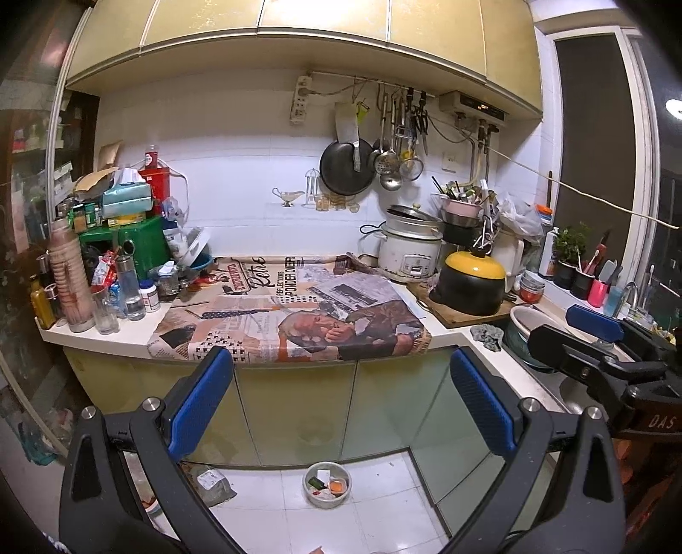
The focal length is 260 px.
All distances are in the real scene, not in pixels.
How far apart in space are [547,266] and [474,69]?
0.88m

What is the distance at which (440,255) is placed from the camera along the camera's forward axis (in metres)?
1.17

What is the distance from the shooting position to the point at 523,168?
97.4 cm

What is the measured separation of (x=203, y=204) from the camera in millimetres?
941

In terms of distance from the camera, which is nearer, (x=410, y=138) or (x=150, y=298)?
(x=150, y=298)

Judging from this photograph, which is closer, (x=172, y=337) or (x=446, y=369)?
(x=172, y=337)

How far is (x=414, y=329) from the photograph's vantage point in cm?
72.7

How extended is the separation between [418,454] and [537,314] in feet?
2.55

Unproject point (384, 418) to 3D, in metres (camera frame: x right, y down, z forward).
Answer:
(0.157, 0.530, 0.852)

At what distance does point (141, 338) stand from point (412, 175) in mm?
1140

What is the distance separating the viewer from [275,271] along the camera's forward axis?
1029 millimetres

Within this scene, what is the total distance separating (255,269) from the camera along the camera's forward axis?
3.377 feet

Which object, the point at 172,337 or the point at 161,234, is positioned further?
the point at 161,234

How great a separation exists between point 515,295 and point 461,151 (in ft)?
2.37

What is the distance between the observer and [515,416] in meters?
0.06

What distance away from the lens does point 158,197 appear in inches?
31.58

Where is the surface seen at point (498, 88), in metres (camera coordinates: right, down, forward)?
(0.606, -0.720, 0.680)

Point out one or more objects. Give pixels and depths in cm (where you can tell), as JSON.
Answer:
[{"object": "printed newspaper-pattern sheet", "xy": [299, 315], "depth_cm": 74.4}, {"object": "kitchen tabletop", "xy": [108, 340]}, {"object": "white rice cooker", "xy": [409, 254], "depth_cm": 95.1}, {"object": "yellow lid", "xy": [475, 266], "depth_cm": 77.0}]
